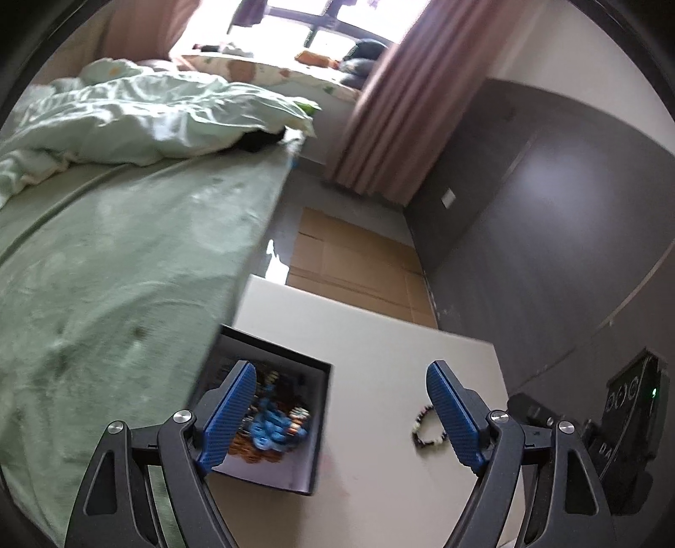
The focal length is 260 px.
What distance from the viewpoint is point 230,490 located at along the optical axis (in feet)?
0.512

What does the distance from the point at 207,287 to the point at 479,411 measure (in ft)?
0.964

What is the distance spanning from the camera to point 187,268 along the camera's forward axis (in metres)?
0.279

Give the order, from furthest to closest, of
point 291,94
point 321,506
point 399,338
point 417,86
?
point 291,94, point 417,86, point 399,338, point 321,506

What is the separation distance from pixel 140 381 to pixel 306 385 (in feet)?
0.530

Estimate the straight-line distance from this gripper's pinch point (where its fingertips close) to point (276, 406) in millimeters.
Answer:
99

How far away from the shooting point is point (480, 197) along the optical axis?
3.257ft

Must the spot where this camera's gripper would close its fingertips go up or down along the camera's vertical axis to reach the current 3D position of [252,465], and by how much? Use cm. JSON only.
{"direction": "down", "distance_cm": 11.1}

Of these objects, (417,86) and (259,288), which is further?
(417,86)

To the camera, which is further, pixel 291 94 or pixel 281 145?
pixel 291 94

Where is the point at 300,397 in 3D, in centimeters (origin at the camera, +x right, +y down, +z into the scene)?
(-3.4, 9.0, 21.2)

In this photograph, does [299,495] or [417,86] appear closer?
[299,495]

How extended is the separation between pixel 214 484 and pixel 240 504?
0.027 metres

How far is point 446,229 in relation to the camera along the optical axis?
1203 millimetres

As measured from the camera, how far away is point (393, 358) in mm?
321

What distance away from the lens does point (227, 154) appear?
50.1 centimetres

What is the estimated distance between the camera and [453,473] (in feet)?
0.779

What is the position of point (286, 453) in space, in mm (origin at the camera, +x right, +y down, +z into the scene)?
(-45, 137, 188)

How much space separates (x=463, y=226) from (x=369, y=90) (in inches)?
34.39

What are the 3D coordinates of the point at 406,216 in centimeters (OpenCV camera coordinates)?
(44.9, -51.4, 165.4)

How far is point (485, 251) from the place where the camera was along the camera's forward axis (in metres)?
0.921

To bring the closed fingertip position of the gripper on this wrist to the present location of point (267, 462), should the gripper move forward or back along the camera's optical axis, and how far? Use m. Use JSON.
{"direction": "forward", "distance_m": 0.052}

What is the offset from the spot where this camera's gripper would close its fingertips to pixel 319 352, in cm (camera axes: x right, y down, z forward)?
(-2.3, 3.2, 15.6)

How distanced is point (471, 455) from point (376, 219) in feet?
5.006

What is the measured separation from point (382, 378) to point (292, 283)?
68.8 cm

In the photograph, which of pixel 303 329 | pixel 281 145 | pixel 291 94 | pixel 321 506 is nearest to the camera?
pixel 321 506

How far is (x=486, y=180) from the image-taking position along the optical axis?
3.180ft
